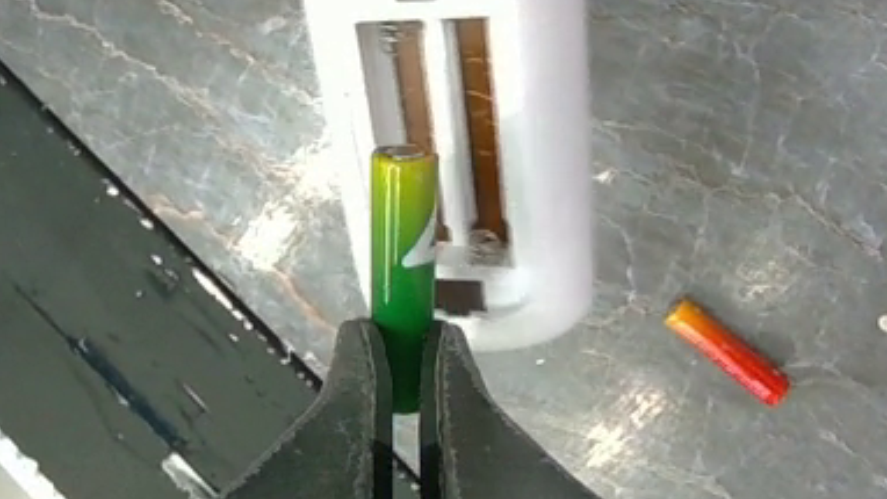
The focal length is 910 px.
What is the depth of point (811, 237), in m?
0.281
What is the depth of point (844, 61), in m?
0.272
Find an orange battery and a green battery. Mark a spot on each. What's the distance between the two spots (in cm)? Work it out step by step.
Orange battery: pixel (690, 321), depth ≈ 28.6 cm
Green battery: pixel (402, 198), depth ≈ 13.2 cm
Offset across the image ≈ 9.4 cm
Depth offset = 28.6 − 13.2 = 15.4 cm
Total distance = √(offset across the image² + depth offset²) = √(9.4² + 15.4²) = 18.0 cm
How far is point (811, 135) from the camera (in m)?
0.277
